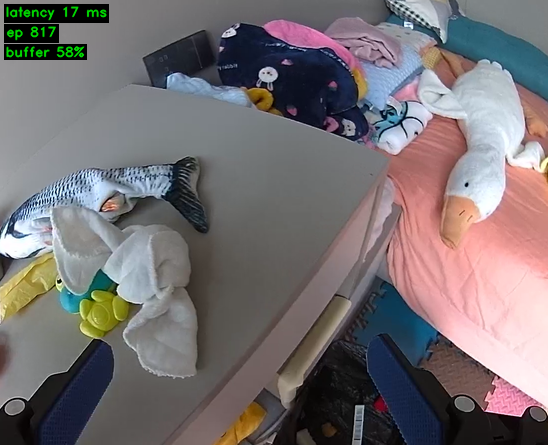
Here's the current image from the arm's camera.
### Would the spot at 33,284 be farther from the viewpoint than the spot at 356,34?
no

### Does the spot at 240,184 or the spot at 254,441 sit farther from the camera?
the spot at 254,441

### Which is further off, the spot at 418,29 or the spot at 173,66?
the spot at 418,29

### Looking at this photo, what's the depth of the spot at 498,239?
57.4 cm

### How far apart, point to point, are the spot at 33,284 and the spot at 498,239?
82.4 cm

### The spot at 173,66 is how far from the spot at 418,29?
139.4 cm

